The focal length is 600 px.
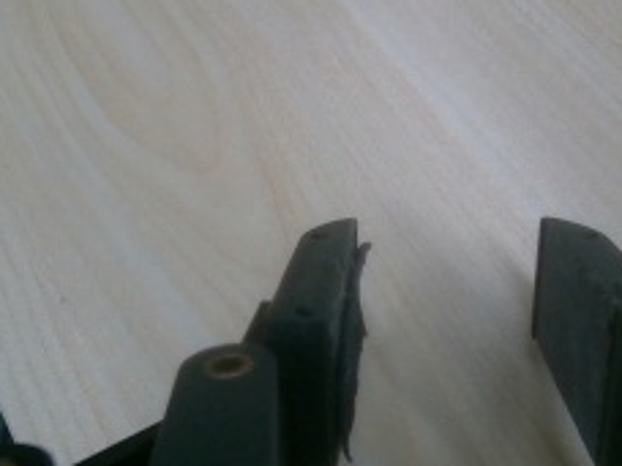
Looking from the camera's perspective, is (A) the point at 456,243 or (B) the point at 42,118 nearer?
(A) the point at 456,243

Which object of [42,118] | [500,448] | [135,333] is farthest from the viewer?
[42,118]

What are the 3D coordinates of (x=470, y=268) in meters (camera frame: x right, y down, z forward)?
(0.033, 0.007, 0.118)

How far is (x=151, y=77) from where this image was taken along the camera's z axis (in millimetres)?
151

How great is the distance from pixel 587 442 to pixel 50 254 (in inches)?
4.63

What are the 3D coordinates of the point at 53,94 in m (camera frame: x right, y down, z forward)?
(-0.063, -0.035, 0.156)

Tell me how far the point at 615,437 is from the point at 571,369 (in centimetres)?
1.2

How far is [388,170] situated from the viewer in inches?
5.08

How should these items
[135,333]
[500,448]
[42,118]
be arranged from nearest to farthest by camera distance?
[500,448], [135,333], [42,118]

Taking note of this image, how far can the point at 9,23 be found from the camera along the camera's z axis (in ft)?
0.550

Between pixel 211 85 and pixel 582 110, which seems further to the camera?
pixel 211 85

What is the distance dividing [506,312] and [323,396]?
56mm

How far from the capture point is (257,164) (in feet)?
0.449

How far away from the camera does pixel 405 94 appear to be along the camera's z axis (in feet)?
0.440

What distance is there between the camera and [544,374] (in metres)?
0.108

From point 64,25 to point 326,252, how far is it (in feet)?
0.375

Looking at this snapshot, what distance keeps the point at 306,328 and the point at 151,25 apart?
0.114 metres

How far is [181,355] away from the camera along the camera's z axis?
0.415 feet

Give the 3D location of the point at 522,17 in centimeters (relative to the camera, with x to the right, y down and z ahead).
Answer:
(5.0, -5.1, 13.4)

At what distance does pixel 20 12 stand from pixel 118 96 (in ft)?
0.140

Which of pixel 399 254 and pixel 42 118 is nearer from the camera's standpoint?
pixel 399 254

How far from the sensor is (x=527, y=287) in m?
0.114

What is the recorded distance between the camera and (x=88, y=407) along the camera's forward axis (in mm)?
127
